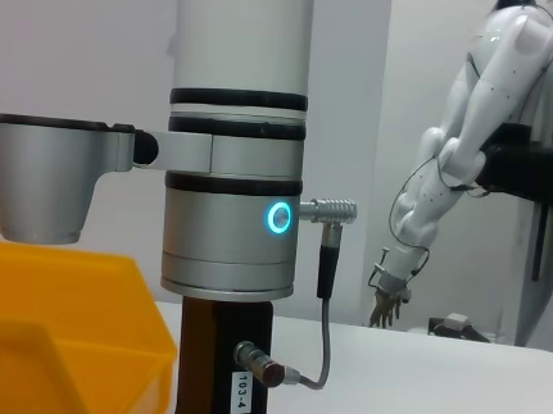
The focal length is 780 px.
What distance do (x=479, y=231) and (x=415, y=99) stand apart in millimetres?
464

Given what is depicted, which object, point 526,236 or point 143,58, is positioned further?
point 526,236

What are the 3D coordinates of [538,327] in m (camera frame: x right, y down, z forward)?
(0.644, 0.299, 1.990)

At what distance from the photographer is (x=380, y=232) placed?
2.47 metres

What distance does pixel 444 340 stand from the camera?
75.8 cm

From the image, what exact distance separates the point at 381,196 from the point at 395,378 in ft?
6.30

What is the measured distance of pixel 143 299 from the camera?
1.638 feet

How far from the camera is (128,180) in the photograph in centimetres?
80.8

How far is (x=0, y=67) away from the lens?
2.611 ft

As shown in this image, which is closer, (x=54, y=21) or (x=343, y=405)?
(x=343, y=405)

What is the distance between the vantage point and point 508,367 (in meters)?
0.71

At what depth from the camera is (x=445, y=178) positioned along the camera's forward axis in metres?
1.86

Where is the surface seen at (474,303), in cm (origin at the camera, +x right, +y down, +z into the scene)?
(62.8, 30.8, 255.1)

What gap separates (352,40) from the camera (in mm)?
771

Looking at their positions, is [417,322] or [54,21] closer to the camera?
[54,21]

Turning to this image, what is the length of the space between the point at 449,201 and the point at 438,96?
0.70 meters

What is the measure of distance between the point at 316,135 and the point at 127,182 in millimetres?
202

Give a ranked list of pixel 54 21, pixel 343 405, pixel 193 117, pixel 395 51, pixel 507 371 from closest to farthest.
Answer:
1. pixel 193 117
2. pixel 343 405
3. pixel 507 371
4. pixel 54 21
5. pixel 395 51

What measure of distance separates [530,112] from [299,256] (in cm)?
137.7

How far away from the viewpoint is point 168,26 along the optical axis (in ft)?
2.56

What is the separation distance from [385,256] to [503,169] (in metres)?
0.35

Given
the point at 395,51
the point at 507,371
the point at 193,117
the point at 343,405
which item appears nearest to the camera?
the point at 193,117

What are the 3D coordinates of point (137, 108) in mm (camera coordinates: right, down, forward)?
(-142, -101, 794)
